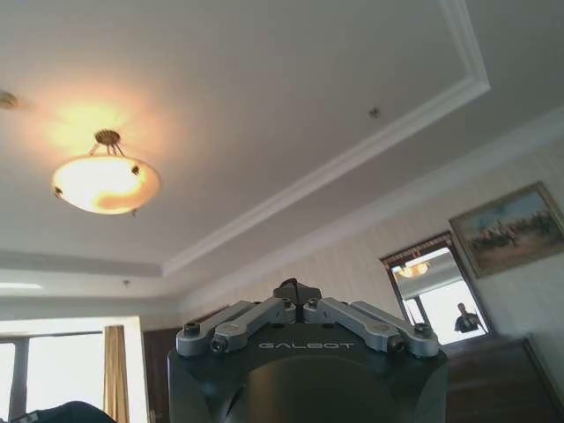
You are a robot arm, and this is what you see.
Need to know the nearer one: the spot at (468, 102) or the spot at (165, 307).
spot at (468, 102)
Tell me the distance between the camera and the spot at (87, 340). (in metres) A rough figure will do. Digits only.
4.5
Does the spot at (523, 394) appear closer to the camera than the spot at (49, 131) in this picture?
no
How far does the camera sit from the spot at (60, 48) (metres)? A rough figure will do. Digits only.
1.6
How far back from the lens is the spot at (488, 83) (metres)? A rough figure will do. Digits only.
2.4
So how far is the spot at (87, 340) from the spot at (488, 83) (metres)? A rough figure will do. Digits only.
5.2
